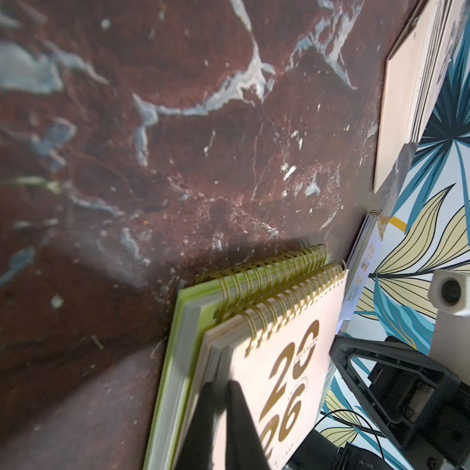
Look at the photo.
> Straight-line distance, gripper fingertips to the lime green calendar at pixel (169, 396)? Give it in centimeters.
2.3 centimeters
